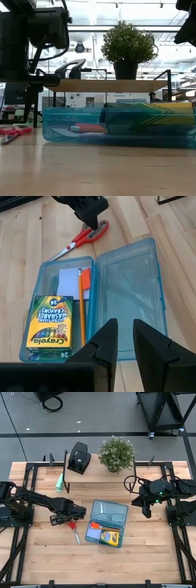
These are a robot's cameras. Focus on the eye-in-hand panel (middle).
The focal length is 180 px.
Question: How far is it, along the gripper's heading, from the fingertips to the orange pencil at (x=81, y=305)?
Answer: About 224 mm, forward only.

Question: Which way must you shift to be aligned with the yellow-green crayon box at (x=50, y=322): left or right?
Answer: Looks like left.

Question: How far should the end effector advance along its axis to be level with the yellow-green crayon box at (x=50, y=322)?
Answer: About 183 mm.

